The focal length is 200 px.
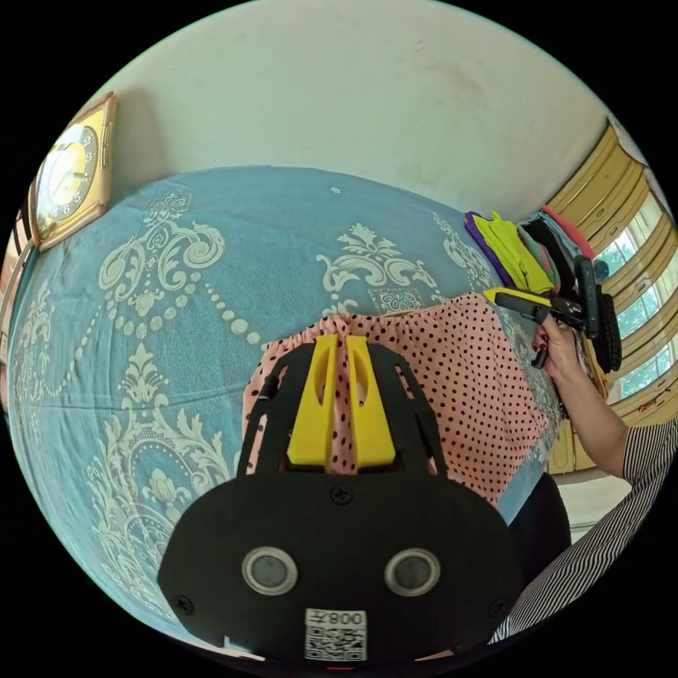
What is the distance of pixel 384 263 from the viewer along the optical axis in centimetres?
37.4

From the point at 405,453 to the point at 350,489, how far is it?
0.025m

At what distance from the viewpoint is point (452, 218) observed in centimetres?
66.3

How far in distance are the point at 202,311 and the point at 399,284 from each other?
1.114ft

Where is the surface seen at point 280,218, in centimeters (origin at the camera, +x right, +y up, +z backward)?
(-11.8, 24.8, -33.4)

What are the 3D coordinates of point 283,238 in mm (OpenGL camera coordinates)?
(-103, 191, -318)

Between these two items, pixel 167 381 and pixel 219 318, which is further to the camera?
pixel 219 318

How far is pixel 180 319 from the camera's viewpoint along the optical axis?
0.704 feet

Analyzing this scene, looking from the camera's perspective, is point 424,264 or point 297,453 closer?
point 297,453

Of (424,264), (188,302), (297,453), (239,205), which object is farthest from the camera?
(424,264)

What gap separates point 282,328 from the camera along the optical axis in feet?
0.844

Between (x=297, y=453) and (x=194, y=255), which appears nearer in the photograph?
(x=297, y=453)

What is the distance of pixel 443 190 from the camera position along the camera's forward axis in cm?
65.6

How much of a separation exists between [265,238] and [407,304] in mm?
285

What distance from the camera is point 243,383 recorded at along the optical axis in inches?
8.52

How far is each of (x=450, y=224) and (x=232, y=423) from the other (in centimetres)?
88.1

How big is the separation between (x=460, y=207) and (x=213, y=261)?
1.120m

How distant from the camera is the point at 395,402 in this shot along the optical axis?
0.080m

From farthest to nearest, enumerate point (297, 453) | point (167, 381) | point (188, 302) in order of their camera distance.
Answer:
point (188, 302), point (167, 381), point (297, 453)

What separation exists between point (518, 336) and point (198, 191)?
96.7 centimetres

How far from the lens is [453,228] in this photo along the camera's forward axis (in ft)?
2.010

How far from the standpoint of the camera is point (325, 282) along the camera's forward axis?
309mm

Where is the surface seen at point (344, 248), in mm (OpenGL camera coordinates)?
(7, 182, -352)
